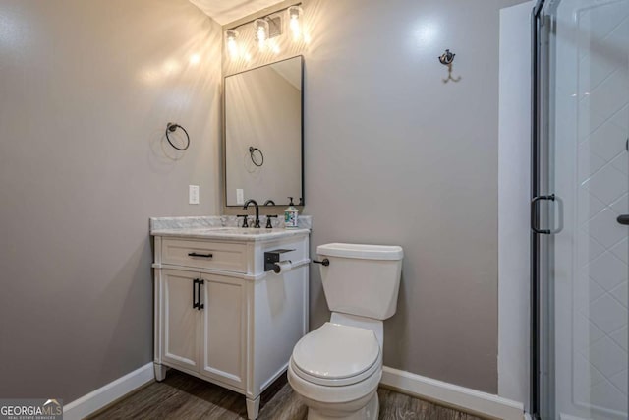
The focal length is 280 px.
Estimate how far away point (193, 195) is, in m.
1.86
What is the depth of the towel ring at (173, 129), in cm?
170.9
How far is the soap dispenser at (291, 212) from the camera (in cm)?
171.6
